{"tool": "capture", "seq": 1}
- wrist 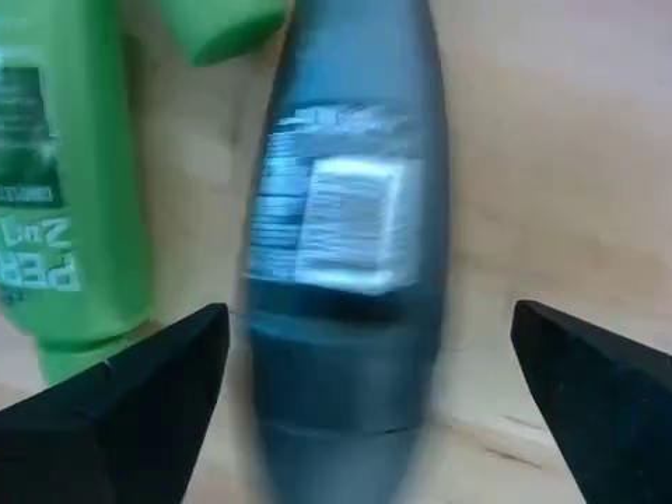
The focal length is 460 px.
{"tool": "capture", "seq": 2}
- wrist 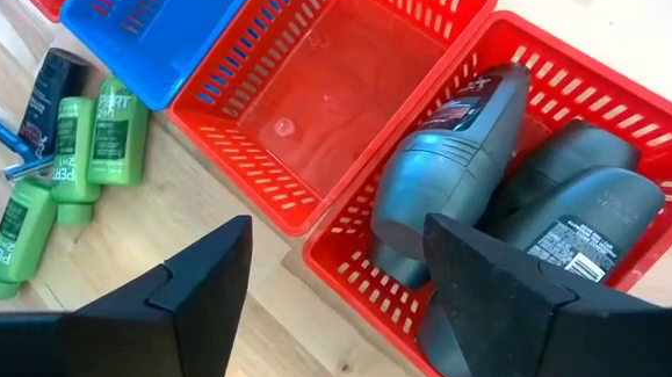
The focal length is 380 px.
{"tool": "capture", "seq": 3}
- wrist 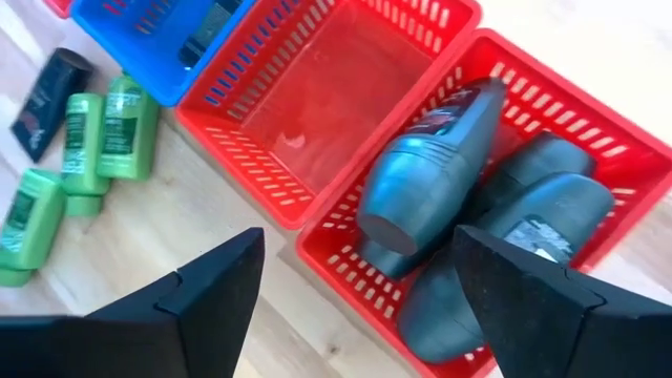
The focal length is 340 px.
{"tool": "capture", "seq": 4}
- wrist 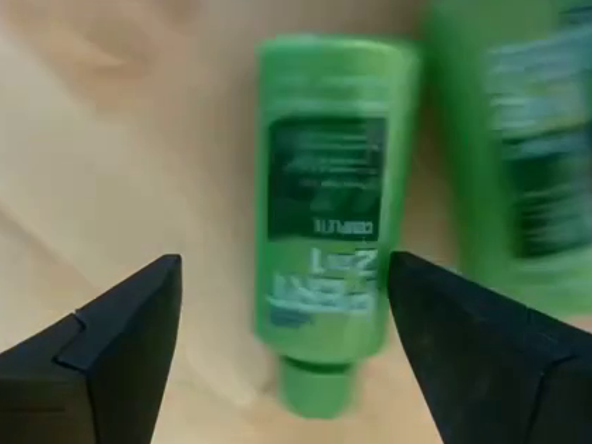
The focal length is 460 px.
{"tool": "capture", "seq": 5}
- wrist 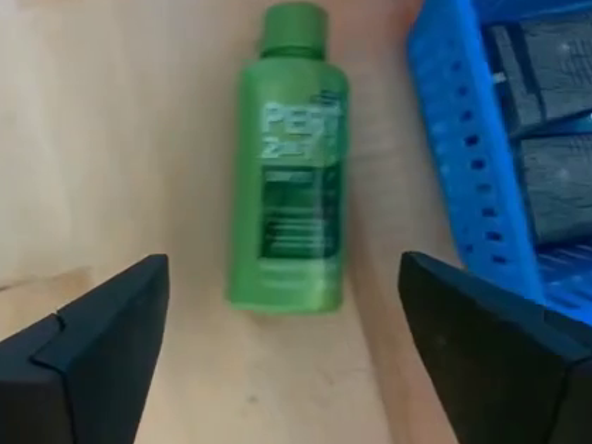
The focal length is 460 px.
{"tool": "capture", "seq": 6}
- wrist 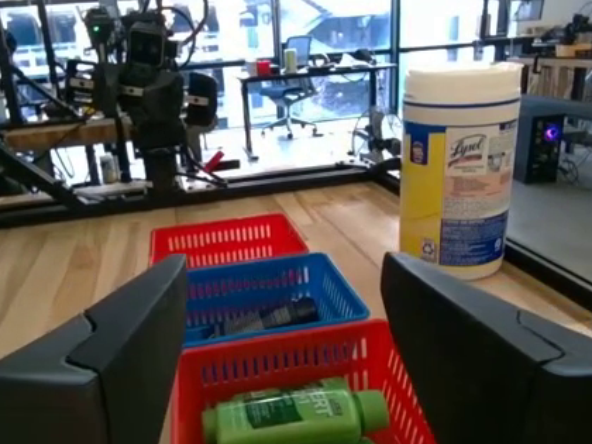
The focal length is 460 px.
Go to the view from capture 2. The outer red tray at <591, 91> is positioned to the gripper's right.
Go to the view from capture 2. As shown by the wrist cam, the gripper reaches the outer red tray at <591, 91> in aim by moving up.
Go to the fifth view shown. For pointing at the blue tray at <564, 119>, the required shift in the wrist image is up.
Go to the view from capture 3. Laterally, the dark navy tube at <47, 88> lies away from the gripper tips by 25 cm left.
